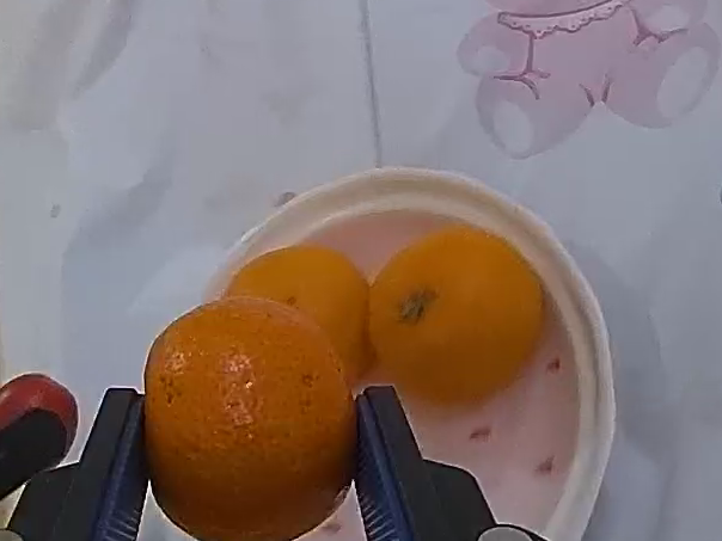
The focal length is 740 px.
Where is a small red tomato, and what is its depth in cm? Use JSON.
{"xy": [17, 395], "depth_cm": 23.4}
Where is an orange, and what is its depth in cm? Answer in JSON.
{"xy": [250, 406], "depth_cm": 10.6}
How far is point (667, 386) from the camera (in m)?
0.209
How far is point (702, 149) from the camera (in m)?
0.223
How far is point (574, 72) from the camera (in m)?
0.269
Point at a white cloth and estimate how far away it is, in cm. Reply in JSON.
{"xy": [203, 18], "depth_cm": 41.2}
